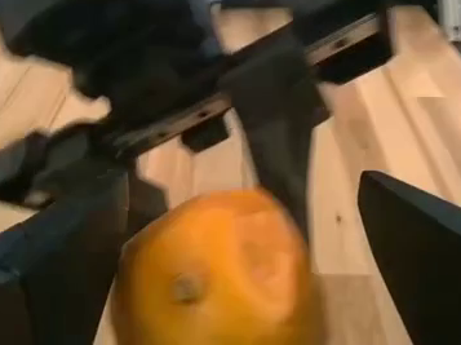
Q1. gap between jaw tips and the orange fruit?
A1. About 0.032 m

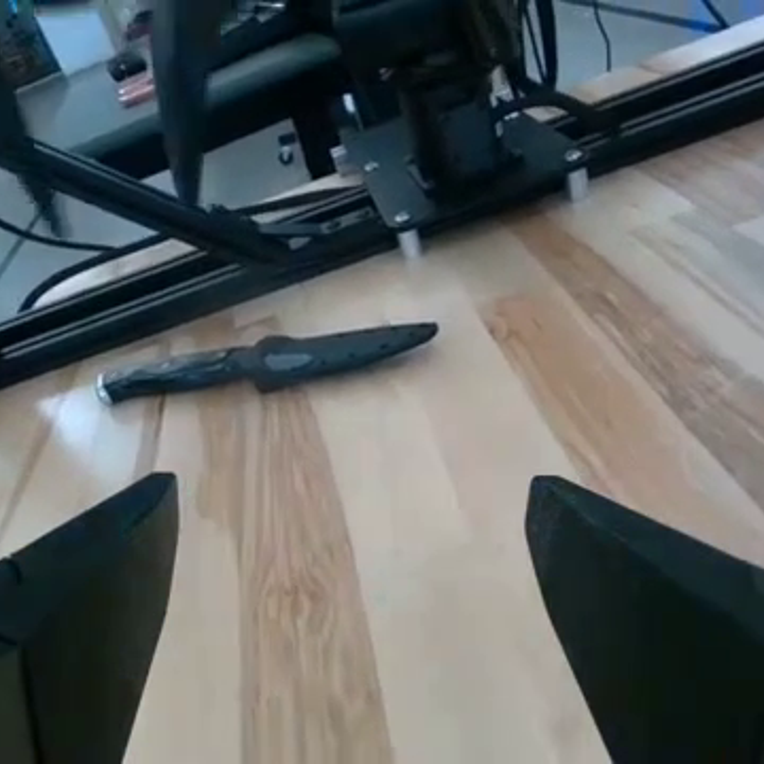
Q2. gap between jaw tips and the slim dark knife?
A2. About 0.249 m

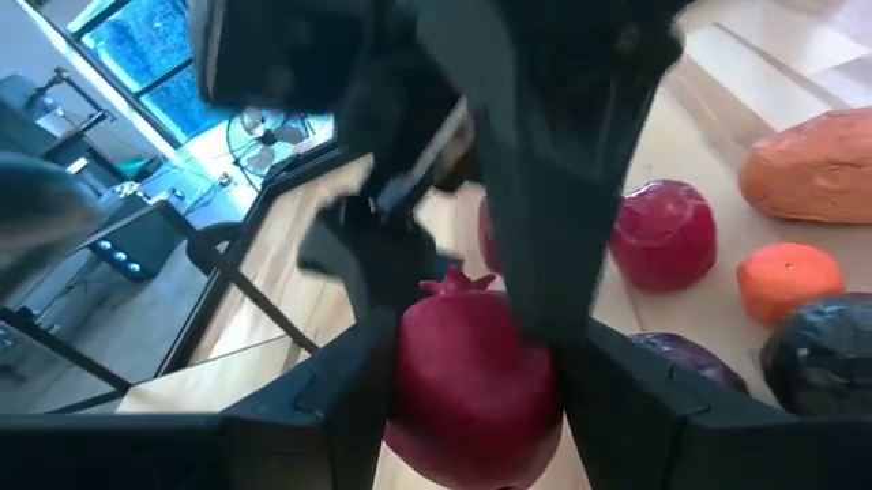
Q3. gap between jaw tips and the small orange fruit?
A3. About 0.189 m

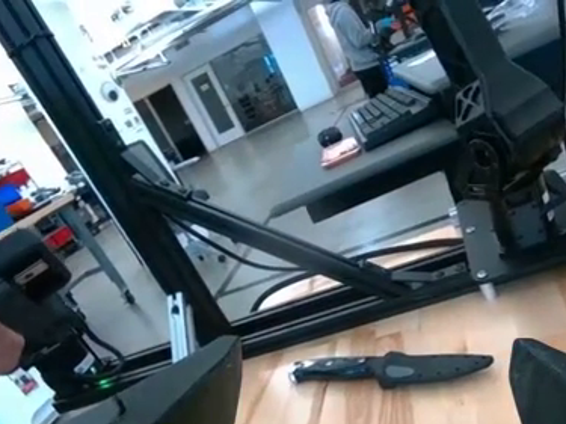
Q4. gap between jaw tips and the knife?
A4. About 0.312 m

